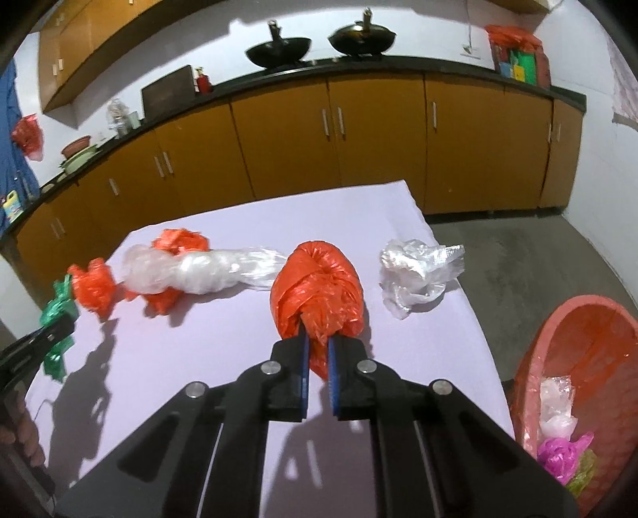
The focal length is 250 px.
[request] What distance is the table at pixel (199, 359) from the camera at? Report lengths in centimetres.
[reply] 18.5 centimetres
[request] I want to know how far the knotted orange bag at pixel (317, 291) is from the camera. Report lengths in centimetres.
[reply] 12.0 centimetres
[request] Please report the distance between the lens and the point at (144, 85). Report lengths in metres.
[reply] 1.016 metres
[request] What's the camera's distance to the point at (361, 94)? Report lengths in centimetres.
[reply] 74.1 centimetres
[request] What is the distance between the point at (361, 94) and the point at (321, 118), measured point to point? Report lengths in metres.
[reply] 0.179 metres
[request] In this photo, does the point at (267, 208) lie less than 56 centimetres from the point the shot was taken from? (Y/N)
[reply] Y
